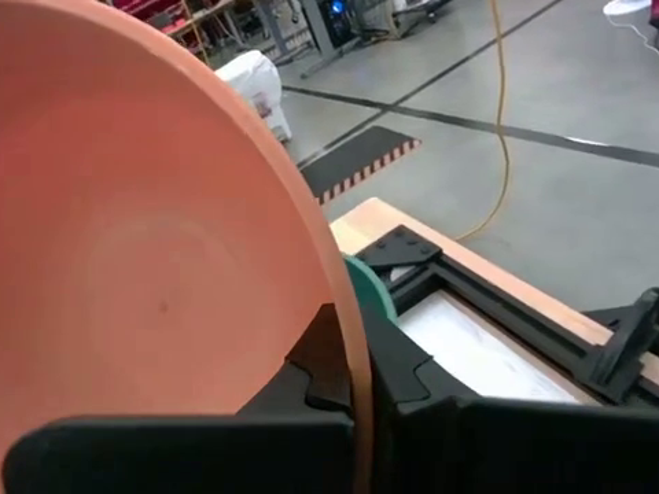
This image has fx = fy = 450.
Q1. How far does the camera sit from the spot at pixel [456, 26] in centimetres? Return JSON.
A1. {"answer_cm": 349}

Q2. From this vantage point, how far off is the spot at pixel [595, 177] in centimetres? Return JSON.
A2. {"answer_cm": 163}

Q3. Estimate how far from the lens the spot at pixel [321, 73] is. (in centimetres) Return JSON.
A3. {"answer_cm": 396}

